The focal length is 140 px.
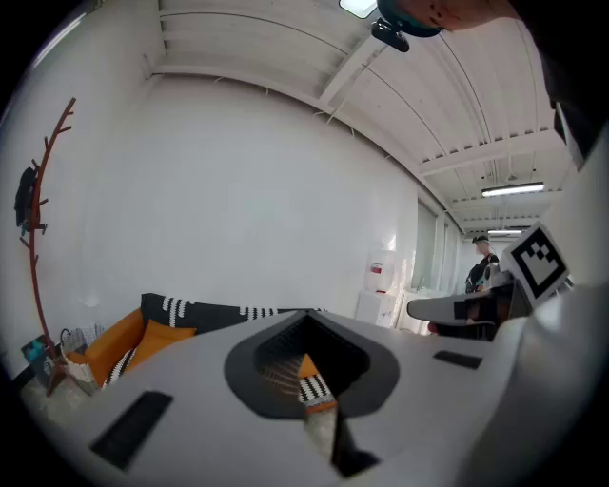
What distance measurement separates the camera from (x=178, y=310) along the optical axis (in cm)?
74.0

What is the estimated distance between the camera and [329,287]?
1.331 m

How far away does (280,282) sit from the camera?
3.687ft

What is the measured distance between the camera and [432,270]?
2703 mm

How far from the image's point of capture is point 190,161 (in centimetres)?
79.7

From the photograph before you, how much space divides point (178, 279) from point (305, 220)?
107.9cm

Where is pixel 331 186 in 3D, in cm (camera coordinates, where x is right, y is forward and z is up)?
(25.5, 133.3, 56.1)

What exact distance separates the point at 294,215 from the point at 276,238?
0.801 ft

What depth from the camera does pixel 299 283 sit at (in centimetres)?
119.7

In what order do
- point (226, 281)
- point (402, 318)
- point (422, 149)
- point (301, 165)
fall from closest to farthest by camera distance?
1. point (226, 281)
2. point (301, 165)
3. point (422, 149)
4. point (402, 318)

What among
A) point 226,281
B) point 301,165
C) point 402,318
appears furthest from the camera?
point 402,318

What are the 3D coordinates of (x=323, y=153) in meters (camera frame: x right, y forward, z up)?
(0.175, 1.290, 0.909)

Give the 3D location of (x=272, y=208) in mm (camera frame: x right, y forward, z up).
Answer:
(-257, 1090, 278)

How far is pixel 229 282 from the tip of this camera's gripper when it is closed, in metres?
1.037

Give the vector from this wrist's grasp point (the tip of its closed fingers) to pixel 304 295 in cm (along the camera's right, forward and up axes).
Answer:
(-2.1, 110.7, -39.6)

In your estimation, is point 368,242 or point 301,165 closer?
point 301,165

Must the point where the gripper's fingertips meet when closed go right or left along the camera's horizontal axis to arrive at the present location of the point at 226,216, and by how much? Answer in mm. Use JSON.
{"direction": "left", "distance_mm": 570}

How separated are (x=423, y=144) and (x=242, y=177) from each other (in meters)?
2.314

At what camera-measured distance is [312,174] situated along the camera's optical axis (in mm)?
1242

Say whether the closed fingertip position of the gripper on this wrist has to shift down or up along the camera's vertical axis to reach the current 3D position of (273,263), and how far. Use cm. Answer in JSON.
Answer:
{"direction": "down", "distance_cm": 10.1}

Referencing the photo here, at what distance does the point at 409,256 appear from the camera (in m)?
2.038

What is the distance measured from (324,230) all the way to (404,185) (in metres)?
1.856

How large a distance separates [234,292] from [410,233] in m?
2.556

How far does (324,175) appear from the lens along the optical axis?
1299 millimetres

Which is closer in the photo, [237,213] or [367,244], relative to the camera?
[237,213]

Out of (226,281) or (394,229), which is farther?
(394,229)

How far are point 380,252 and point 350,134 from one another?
1.460 m
